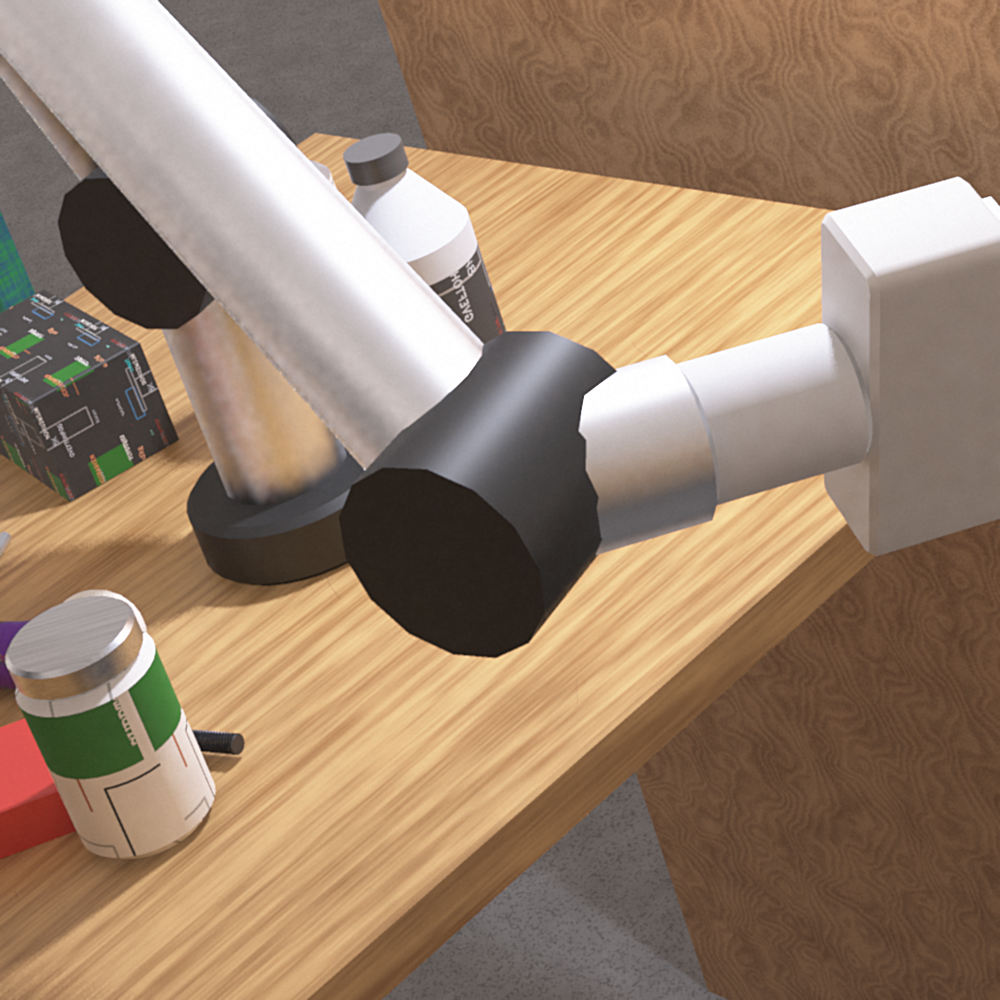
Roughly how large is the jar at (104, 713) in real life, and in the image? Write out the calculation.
Actual size ≈ 11.4 cm
Edge pixels: (55, 607), (167, 848)
Size in pixels = sqrt((167 - 55)^2 + (848 - 607)^2) = 266 px
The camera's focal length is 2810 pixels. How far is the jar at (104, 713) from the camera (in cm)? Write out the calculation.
Depth = focal length * actual size / size in pixels = 2810 * 11.4 / 266 = 120.4 cm
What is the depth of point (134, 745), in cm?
117.8
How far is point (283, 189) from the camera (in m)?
1.065
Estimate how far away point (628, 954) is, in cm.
239.6
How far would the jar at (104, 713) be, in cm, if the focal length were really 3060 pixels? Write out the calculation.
Depth = focal length * actual size / size in pixels = 3060 * 11.4 / 266 = 131.1 cm
